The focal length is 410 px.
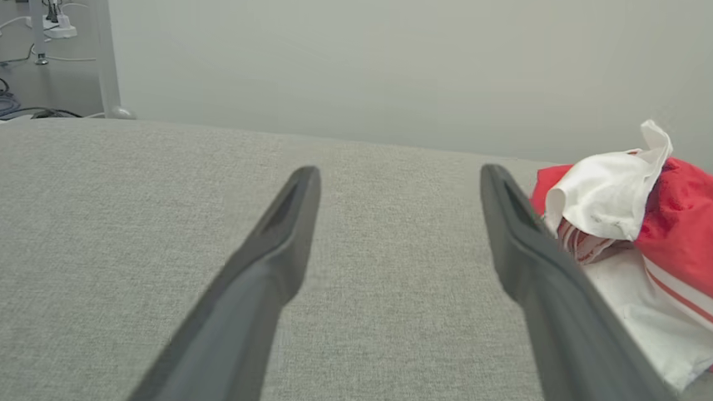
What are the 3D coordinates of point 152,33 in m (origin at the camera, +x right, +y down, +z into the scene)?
(-0.311, -0.255, 0.609)

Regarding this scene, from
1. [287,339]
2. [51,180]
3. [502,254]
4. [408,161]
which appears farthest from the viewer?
[408,161]

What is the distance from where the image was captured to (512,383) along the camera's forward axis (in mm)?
240

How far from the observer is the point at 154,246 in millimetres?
287

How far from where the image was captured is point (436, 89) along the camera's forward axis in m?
0.656

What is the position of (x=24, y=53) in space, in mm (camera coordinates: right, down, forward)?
(-1159, -511, 1402)

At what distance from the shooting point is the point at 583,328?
0.207 ft

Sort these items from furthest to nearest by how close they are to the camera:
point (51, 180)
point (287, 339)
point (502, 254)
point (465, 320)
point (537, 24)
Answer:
point (537, 24), point (51, 180), point (465, 320), point (287, 339), point (502, 254)

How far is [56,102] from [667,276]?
1.439 metres

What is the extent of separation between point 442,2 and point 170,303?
53.5 centimetres

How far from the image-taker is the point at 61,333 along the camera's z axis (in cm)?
23.2

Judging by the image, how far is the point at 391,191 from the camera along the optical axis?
37.8 centimetres

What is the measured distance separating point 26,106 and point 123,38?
29.29 inches

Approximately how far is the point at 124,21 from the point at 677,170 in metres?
0.710

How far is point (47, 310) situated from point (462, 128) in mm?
615

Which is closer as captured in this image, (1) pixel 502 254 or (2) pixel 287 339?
(1) pixel 502 254

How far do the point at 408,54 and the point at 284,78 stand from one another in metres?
0.205

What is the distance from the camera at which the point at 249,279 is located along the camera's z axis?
75 millimetres

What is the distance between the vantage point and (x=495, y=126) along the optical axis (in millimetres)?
696

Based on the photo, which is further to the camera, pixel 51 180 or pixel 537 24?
pixel 537 24

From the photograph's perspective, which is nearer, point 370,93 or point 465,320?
point 465,320

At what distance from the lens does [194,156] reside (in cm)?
38.6

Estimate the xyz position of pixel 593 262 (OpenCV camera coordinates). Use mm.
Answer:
(177, 46, 297)
